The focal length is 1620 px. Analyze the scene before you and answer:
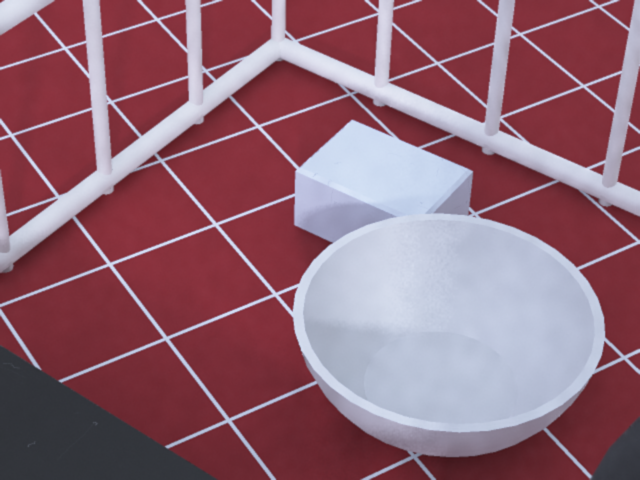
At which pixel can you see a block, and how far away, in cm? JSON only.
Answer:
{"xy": [374, 183], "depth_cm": 53.3}

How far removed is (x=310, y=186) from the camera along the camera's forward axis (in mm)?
539

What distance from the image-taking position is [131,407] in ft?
1.61

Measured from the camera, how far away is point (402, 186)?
1.746ft

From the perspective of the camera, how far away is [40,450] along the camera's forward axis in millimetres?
419

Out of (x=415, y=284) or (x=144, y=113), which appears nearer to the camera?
(x=415, y=284)

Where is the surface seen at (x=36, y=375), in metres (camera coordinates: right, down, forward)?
(-0.077, 0.037, 0.439)

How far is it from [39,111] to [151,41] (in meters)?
0.06

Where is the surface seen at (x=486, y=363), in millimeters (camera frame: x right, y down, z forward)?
(52, 38, 504)

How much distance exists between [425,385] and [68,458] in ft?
0.41

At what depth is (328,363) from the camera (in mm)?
486

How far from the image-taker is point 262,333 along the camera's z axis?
0.52m

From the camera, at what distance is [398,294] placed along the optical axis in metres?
0.51

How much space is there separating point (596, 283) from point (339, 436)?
0.363 feet

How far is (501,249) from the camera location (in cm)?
50.8

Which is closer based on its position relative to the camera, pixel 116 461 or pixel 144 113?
pixel 116 461

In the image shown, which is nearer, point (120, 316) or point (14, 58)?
point (120, 316)

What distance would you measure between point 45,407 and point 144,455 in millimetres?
32
